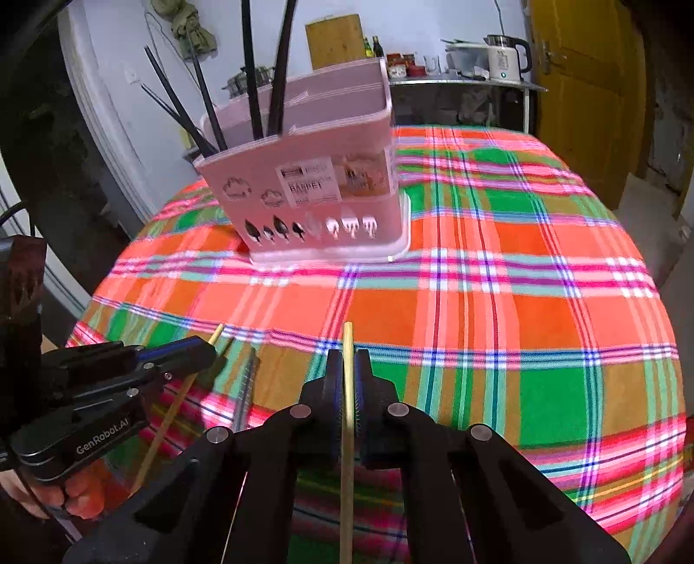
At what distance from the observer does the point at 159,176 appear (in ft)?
3.398

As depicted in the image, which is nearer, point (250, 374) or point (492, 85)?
point (250, 374)

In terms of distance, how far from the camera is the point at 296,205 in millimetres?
181

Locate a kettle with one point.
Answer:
[505, 56]

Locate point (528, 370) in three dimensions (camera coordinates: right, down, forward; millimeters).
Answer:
(101, 44, 117)

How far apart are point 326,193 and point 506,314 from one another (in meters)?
0.139

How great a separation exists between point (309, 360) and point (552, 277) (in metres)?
0.178

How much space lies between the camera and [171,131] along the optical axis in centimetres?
100.6

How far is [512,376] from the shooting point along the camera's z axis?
11.9 cm

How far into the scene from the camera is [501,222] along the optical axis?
195mm

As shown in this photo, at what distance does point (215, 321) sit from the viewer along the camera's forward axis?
0.663 feet

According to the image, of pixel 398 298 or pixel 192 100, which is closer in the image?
pixel 398 298

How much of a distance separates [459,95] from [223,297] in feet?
4.999

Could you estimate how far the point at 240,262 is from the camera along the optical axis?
0.243 meters

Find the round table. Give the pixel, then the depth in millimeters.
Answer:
(541,303), 139 millimeters

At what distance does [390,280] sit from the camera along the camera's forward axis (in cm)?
18.6

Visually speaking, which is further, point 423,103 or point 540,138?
point 423,103

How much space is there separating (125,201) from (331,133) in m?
2.026

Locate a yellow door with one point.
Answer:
(581,86)

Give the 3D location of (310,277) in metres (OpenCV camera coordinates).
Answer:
(-0.027, -0.011, 0.207)
